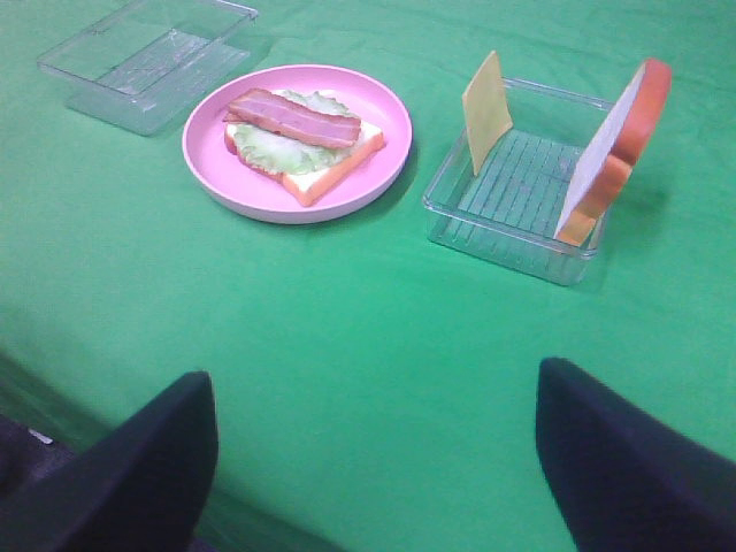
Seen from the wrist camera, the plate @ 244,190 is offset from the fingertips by 0.100 m left.
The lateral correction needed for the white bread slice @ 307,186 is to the left.
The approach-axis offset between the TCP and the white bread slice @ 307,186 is 0.374 m.
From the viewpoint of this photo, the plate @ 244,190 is 0.504 m away.
